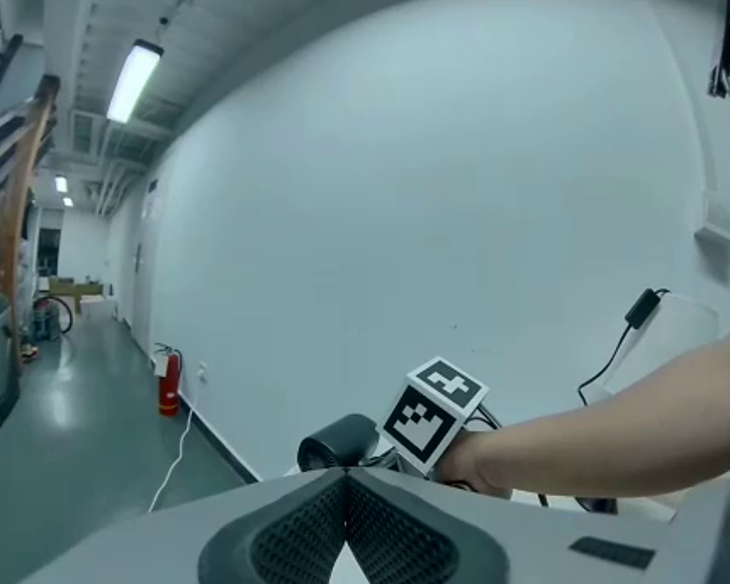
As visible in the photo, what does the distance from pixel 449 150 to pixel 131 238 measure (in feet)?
12.01

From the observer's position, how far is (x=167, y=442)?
1.02 metres

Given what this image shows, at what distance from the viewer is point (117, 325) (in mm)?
2479

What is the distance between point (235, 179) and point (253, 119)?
0.33 metres

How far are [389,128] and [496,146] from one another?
1.041 feet

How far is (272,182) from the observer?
1.00 metres

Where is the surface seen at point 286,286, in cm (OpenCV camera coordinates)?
(-27.6, -2.6, 88.1)

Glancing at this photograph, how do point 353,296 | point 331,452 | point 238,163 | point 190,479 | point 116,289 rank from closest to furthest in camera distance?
point 331,452, point 353,296, point 190,479, point 238,163, point 116,289

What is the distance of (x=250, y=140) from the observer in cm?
115.0

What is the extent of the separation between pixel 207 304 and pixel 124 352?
5.769ft

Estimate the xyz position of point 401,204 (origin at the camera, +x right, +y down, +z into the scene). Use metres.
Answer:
(0.097, -0.234, 0.684)

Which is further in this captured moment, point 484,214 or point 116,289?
point 116,289

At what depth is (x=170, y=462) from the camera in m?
0.90

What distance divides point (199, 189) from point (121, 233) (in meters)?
3.28

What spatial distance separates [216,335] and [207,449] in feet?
2.16

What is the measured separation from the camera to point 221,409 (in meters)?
1.06

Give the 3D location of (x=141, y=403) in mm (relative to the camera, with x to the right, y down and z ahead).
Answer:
(-1540, 702, 1271)

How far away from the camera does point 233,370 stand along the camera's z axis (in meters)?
1.02

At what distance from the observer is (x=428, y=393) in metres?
0.19

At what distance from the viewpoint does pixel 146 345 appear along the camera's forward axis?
186.5 centimetres

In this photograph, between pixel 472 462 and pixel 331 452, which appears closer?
pixel 472 462

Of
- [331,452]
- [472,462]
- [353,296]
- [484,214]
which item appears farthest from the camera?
[353,296]
